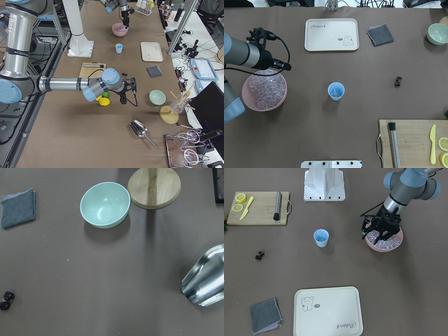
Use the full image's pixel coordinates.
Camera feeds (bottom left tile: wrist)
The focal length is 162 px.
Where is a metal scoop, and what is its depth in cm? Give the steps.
Position in the image: (206, 280)
Opposite edges: (202, 255), (202, 305)
Span in pixels = 305 - 255 = 50 px
Physical span ≈ 10.6 cm
Depth = focal length × physical span / span in pixels = 162 × 10.6 / 50 = 34.3 cm
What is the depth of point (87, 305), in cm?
40.0
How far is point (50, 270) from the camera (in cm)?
45.2
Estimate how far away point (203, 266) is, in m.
0.346
